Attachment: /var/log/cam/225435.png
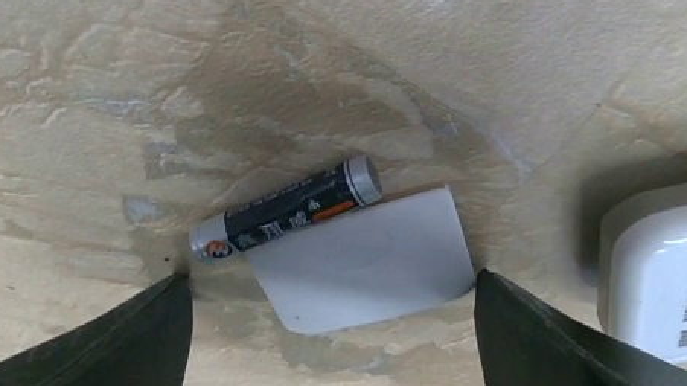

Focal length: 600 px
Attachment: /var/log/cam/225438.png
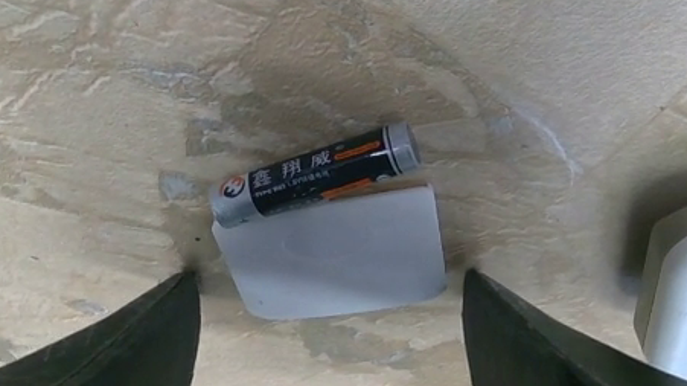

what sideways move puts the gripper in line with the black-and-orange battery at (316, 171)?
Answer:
My estimate is 0.1 inches to the left.
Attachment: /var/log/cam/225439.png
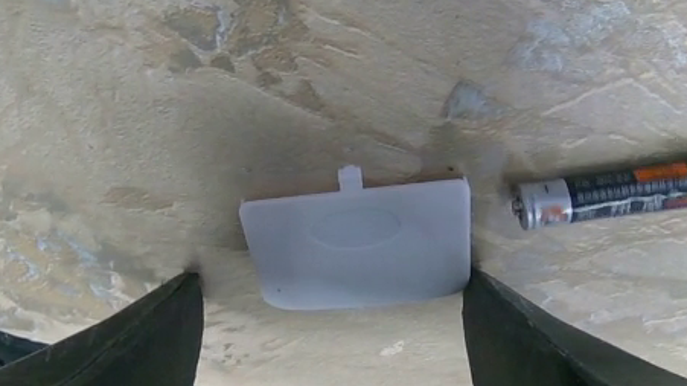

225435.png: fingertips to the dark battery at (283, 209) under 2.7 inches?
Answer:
yes
